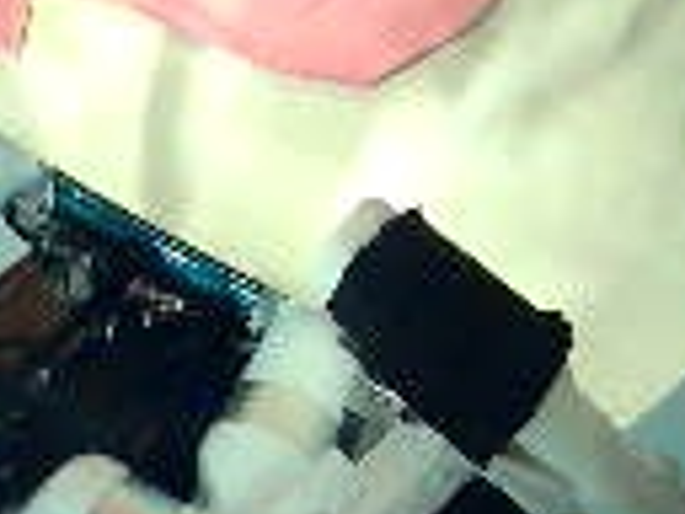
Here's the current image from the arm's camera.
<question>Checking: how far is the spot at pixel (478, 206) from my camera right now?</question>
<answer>~283mm.</answer>
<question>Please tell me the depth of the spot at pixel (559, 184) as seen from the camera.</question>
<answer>~261mm.</answer>
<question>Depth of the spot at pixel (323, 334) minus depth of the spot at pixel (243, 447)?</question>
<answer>~88mm.</answer>
